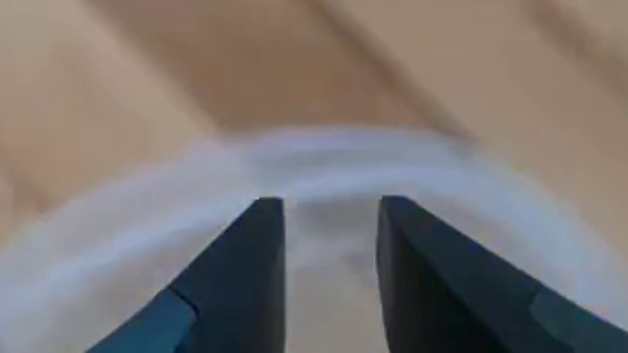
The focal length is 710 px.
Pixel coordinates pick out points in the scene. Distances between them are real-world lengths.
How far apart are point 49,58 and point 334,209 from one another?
8.6 cm

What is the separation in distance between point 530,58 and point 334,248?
7.0 cm

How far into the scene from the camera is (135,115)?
0.618ft

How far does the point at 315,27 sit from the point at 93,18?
0.059m

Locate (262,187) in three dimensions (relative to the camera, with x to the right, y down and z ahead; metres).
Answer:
(-0.014, 0.002, 0.188)

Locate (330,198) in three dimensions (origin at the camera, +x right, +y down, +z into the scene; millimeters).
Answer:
(4, 5, 188)

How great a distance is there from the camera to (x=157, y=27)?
0.607 ft

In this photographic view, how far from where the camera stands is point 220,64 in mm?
187

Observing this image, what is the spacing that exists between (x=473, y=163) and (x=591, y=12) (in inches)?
1.93

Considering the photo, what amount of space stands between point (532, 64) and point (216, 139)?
84mm

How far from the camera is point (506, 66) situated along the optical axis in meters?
0.187

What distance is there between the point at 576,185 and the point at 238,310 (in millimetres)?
142

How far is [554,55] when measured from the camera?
18.7 cm

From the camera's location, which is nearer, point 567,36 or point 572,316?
point 572,316

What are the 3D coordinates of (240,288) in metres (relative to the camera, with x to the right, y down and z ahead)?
(-0.008, 0.011, 0.076)

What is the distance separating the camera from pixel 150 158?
0.190 m

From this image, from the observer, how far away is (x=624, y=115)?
18.9 centimetres

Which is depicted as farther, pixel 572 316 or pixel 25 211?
pixel 25 211

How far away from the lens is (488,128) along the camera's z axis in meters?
0.189

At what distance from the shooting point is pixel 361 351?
0.197 m
